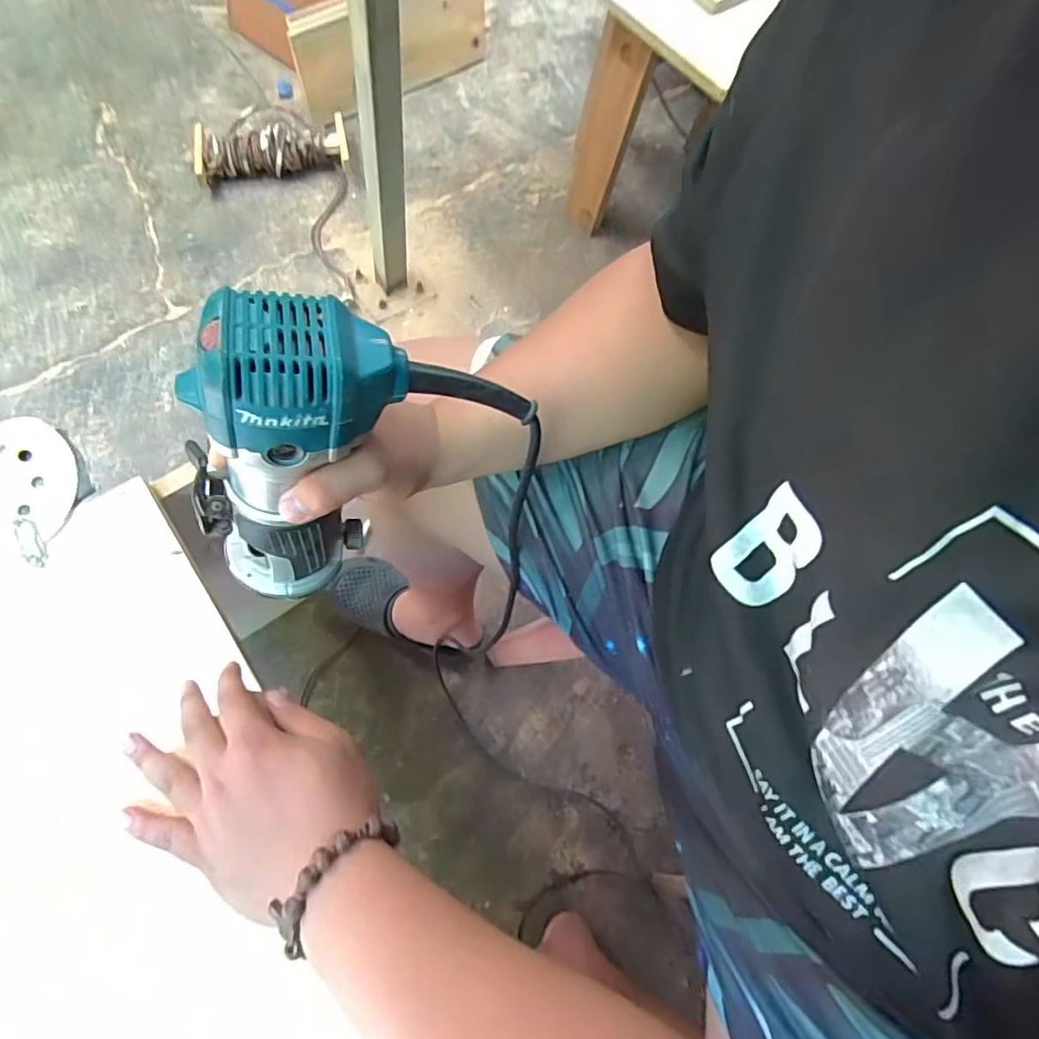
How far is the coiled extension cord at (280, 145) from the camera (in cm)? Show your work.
Opposite edges: (193, 156), (346, 136)
Real size ≈ 34.4 cm
Size in the image = sqrt((346 - 193)^2 + (156 - 136)^2) = 154 px
Focal length ≈ 550 px
Depth = focal length * real size / size in the image = 550 * 34.4 / 154 = 122.9 cm
